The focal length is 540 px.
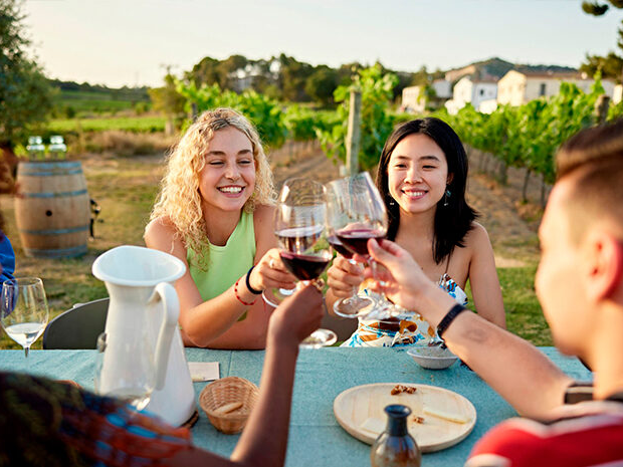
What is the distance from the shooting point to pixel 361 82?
11410mm

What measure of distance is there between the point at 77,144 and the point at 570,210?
2798 centimetres

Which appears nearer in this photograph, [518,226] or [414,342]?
[414,342]

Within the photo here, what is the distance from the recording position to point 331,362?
2.21m

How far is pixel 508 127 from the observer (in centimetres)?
1509

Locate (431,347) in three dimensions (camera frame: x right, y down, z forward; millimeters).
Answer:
(482, 460, 2189)

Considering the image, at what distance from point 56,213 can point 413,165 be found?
6.61 meters

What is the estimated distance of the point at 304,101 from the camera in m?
69.7

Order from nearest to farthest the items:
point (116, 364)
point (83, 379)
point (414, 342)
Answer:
point (116, 364) → point (83, 379) → point (414, 342)

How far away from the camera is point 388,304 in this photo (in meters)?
1.93

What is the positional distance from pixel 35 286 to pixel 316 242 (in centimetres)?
107

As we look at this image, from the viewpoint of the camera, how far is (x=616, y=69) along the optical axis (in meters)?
41.9

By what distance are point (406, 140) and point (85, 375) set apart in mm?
1927

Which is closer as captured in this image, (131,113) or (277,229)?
(277,229)

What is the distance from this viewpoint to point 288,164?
2328 centimetres

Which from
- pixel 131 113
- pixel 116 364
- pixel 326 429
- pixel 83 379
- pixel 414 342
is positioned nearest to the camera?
pixel 116 364

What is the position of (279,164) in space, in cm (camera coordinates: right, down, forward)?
(-137, -300, 2359)

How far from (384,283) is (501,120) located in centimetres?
1508

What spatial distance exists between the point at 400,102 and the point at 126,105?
39701 millimetres

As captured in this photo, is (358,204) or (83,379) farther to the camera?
(83,379)

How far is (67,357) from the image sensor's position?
2229 millimetres

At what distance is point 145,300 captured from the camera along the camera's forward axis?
1451 millimetres

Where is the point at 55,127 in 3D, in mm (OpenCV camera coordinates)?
(-13774, -5739, 29292)
